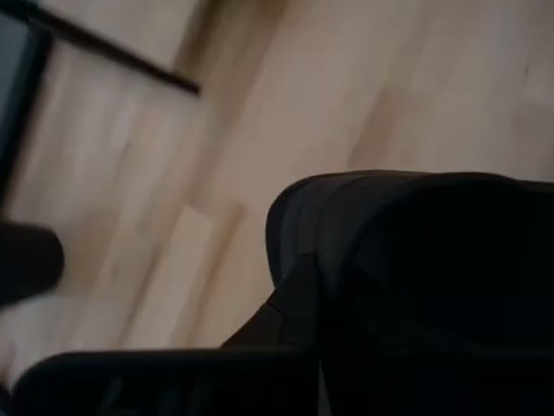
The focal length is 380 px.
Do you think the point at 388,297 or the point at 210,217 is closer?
the point at 388,297

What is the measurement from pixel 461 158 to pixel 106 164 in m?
0.345

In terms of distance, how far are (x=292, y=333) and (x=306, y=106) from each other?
0.906ft

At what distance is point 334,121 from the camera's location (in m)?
0.306

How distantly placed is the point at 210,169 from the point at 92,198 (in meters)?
0.152

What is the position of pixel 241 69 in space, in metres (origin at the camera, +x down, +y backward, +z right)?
(-0.126, -0.342, -0.032)

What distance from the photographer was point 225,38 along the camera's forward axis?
35.0 cm

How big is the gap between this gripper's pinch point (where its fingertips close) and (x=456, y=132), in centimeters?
21.2

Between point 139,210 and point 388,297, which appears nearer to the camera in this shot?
point 388,297

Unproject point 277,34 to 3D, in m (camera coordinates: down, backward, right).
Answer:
(-0.153, -0.329, 0.001)

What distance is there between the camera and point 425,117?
0.910 feet

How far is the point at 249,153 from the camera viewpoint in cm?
33.7

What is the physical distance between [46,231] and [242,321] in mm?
252

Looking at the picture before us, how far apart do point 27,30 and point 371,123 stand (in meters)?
0.410

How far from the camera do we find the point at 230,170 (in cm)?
34.5

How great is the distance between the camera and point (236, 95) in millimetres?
344

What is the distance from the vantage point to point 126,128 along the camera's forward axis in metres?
0.395

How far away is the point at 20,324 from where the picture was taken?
0.453 metres

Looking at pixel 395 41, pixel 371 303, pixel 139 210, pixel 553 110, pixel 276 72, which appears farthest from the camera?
pixel 139 210

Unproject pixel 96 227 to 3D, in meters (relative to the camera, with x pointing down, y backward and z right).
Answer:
(0.021, -0.409, -0.195)

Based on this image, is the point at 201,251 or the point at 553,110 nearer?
the point at 553,110

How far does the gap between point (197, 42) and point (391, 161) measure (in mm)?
219

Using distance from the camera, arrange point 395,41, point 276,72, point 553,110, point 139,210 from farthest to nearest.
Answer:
1. point 139,210
2. point 276,72
3. point 395,41
4. point 553,110

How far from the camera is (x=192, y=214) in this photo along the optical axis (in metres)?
0.360

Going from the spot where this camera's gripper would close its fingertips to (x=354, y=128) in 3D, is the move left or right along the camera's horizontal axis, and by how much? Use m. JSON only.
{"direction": "right", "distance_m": 0.049}

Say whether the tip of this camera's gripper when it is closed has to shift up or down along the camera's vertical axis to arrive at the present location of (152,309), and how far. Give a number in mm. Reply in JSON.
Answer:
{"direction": "down", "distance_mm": 81}

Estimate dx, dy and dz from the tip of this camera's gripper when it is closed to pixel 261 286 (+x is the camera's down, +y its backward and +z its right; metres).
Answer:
(0.049, -0.220, -0.027)
